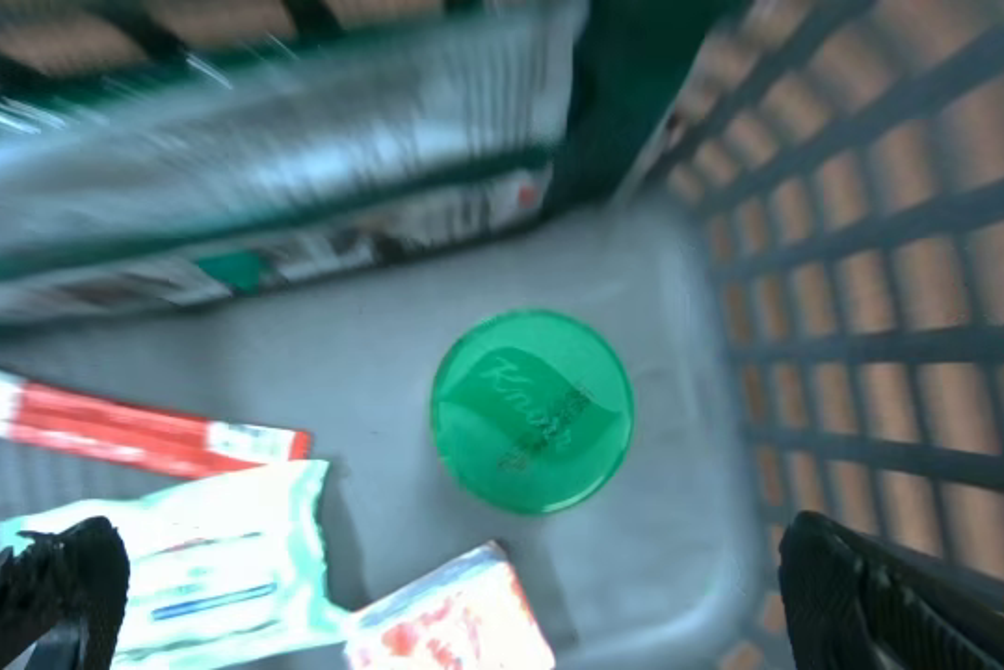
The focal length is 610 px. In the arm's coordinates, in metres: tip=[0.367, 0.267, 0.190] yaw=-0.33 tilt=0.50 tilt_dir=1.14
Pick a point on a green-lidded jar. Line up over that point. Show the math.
Green-lidded jar: pixel (530, 402)
Going straight down, the gripper lands at: (447, 456)
Error right in the image ~ 0.026 m
Error up in the image ~ 0.017 m
Image right, in the arm's axes = (cos(yaw), sin(yaw)) = (cos(-0.33), sin(-0.33)) = (0.946, -0.324)
Image up, in the arm's axes = (-sin(yaw), cos(yaw)) = (0.324, 0.946)
Move = error right * image right + error up * image up = 0.026 * (0.946, -0.324) + 0.017 * (0.324, 0.946) = (0.030, 0.008) m
New position = tip + move = (0.367, 0.267) + (0.030, 0.008) = (0.397, 0.275) m
Distance to move = sqrt(0.030**2 + 0.008**2) = 0.031 m
Already lined up (within 0.02 m)? 0.031 >= 0.02, so no
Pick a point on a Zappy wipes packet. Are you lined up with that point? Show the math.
Zappy wipes packet: pixel (229, 605)
Going straight down, the gripper lands at: (447, 456)
Error right in the image ~ -0.086 m
Error up in the image ~ -0.071 m
Image right, in the arm's axes = (cos(yaw), sin(yaw)) = (cos(-0.33), sin(-0.33)) = (0.946, -0.324)
Image up, in the arm's axes = (-sin(yaw), cos(yaw)) = (0.324, 0.946)
Move = error right * image right + error up * image up = -0.086 * (0.946, -0.324) + (-0.071) * (0.324, 0.946) = (-0.104, -0.039) m
New position = tip + move = (0.367, 0.267) + (-0.104, -0.039) = (0.263, 0.228) m
Distance to move = sqrt((-0.104)**2 + (-0.039)**2) = 0.111 m
Lined up (within 0.02 m)? 0.111 >= 0.02, so no
